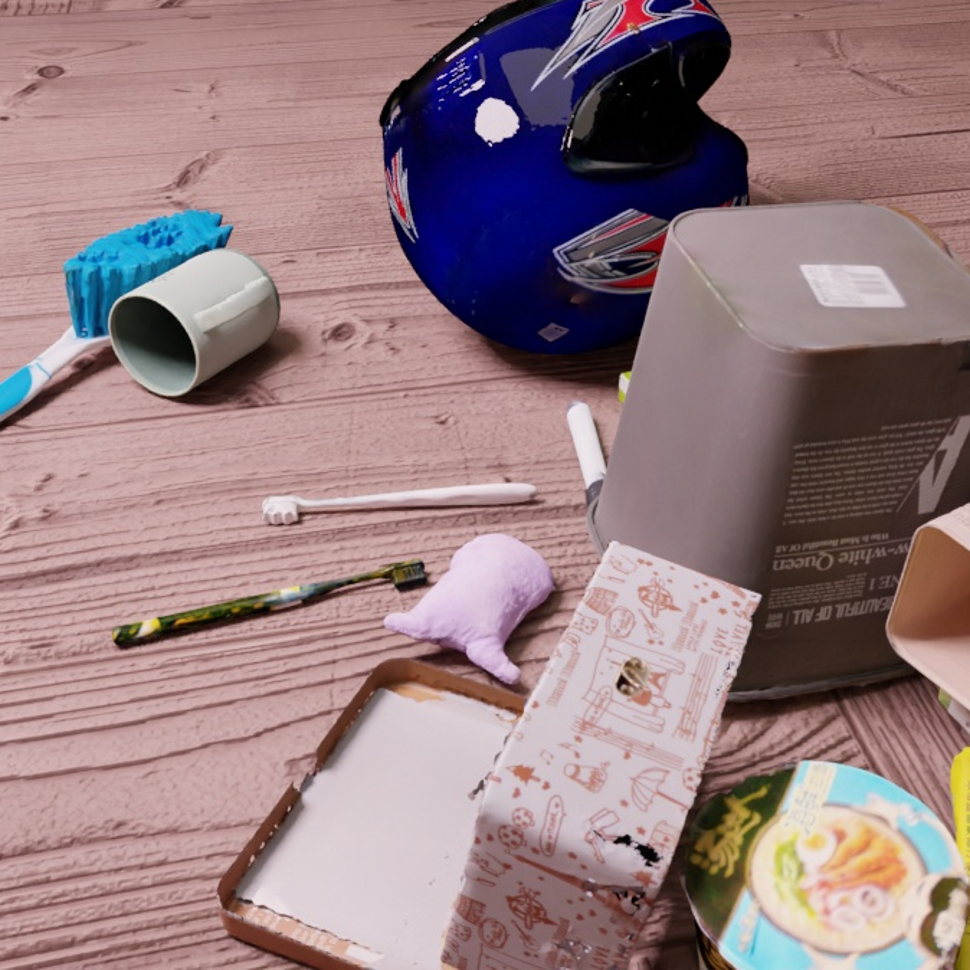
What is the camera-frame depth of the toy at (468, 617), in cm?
77.5
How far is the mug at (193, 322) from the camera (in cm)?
98.1
